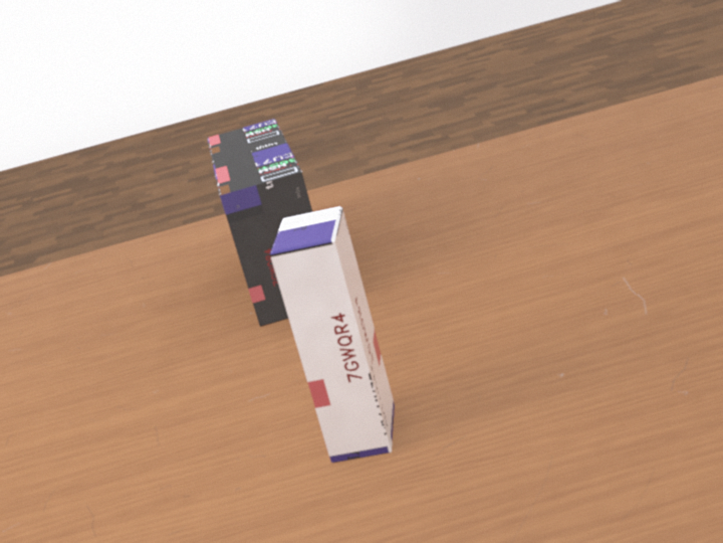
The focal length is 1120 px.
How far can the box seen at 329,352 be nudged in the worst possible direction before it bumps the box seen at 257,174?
121 mm
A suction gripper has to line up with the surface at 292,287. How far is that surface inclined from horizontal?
90 deg
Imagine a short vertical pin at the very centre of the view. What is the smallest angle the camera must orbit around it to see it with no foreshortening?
21 deg
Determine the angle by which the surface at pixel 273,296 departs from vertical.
0 deg
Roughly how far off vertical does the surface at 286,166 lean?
90 deg
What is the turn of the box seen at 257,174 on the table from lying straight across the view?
80 deg
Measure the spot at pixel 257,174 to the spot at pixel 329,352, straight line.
178 mm
